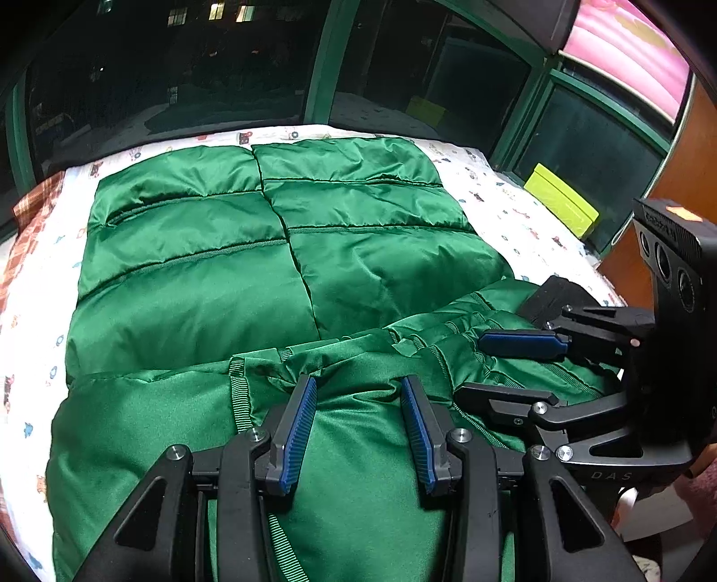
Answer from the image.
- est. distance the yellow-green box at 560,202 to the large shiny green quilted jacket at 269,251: 27.5 inches
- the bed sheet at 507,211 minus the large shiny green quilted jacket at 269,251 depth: 10.4 inches
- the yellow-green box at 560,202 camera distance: 20.5 inches
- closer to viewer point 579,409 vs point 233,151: point 579,409
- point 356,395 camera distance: 4.7 inches
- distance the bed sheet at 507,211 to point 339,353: 19.0 inches
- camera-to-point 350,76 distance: 15.6 inches
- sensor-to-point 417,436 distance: 3.4 inches
